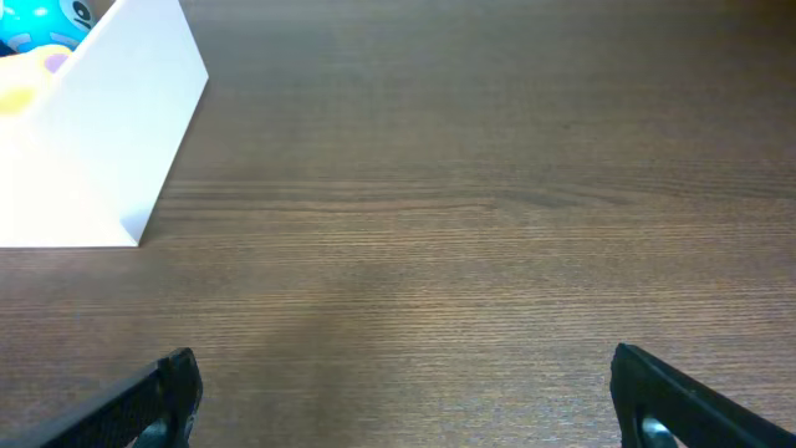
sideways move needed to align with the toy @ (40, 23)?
Left 0.246 m
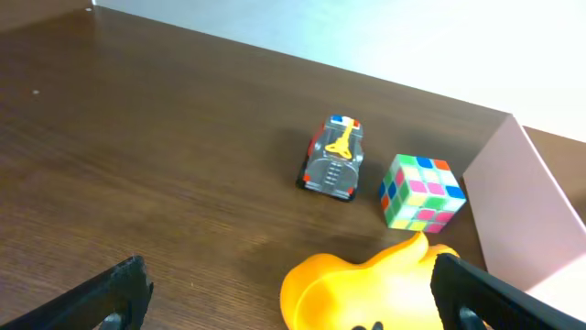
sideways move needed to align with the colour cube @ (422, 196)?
Right 0.120 m
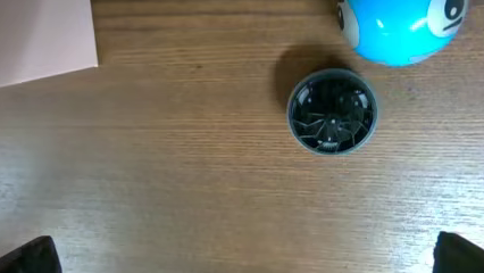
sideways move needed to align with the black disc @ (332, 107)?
Right 0.054 m
